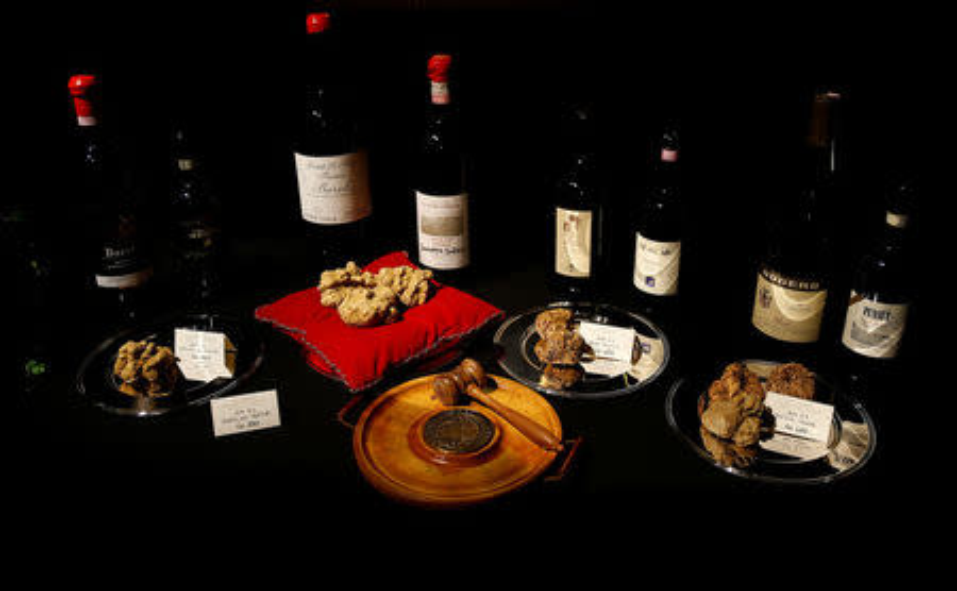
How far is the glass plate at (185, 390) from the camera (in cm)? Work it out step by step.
Opposite edges: (76, 388), (262, 339)
Actual size ≈ 29.3 cm
Size in pixels = √((262 − 76)² + (388 − 339)²) = 192 px
Focal length ≈ 690 px
Distance from the camera = focal length × actual size ÷ size in pixels = 690 × 29.3 ÷ 192 = 105.3 cm
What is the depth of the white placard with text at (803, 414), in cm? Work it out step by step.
Opposite edges: (763, 402), (834, 418)
Actual size ≈ 9.3 cm
Size in pixels = √((834 − 763)² + (418 − 402)²) = 73 px
Distance from the camera = focal length × actual size ÷ size in pixels = 690 × 9.3 ÷ 73 = 87.9 cm
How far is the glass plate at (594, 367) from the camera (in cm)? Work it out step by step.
Opposite edges: (495, 349), (670, 349)
Actual size ≈ 27.3 cm
Size in pixels = 670 − 495 = 175 px
Distance from the camera = focal length × actual size ÷ size in pixels = 690 × 27.3 ÷ 175 = 107.6 cm
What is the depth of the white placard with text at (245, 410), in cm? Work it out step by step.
Opposite edges: (211, 418), (280, 408)
Actual size ≈ 9.5 cm
Size in pixels = √((280 − 211)² + (418 − 408)²) = 70 px
Distance from the camera = focal length × actual size ÷ size in pixels = 690 × 9.5 ÷ 70 = 93.6 cm
